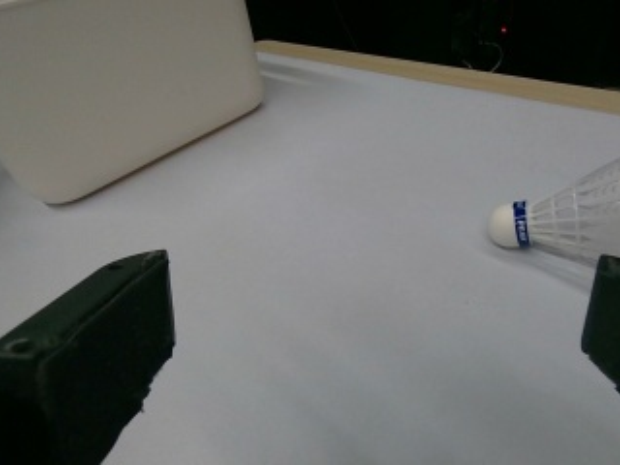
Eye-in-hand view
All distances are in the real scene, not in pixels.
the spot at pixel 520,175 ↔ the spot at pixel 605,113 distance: 12.2 centimeters
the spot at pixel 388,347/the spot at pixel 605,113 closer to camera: The spot at pixel 388,347
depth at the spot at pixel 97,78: 32.9 centimeters
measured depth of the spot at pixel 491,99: 38.5 centimeters
